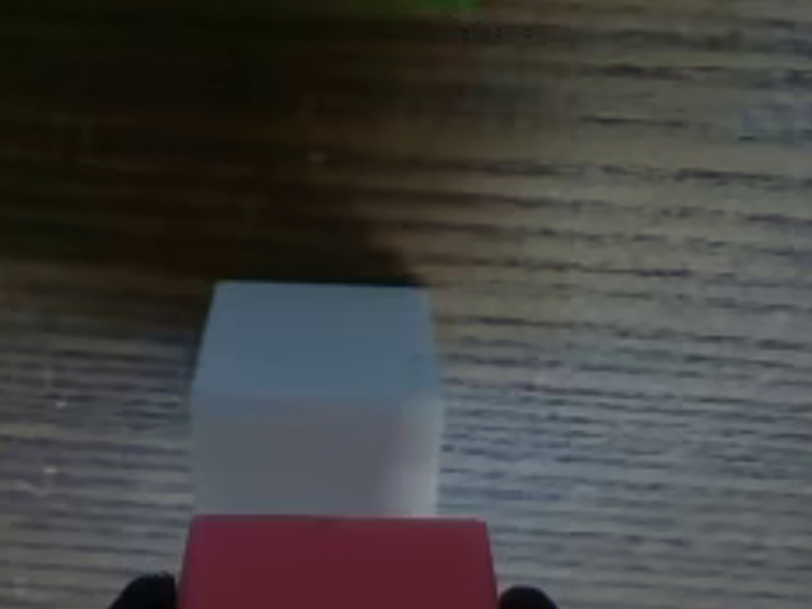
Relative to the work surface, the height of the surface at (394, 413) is 2.4 cm.
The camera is 12.5 cm above the work surface.
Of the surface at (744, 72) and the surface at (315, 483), the surface at (315, 483) is higher.
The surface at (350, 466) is 2.5 cm above the work surface.
